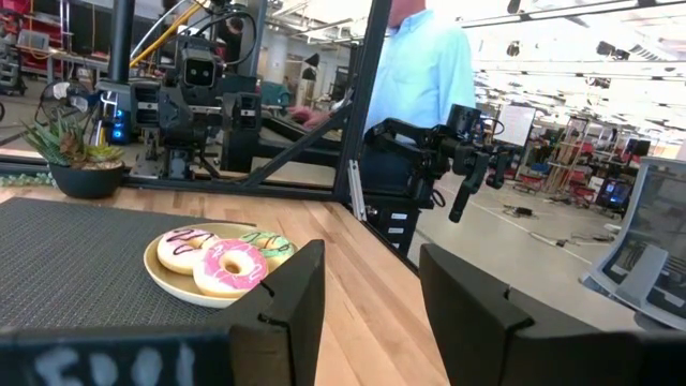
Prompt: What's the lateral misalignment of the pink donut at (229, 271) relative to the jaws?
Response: Best guess: 14 centimeters to the left.

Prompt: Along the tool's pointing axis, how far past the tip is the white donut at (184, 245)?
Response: It's 27 centimeters.

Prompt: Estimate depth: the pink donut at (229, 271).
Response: Its depth is about 39 centimeters.

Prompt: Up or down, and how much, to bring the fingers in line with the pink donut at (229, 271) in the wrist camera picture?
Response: 16 centimeters down.

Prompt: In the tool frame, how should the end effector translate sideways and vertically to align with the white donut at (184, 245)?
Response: It's 20 centimeters to the left and 14 centimeters down.

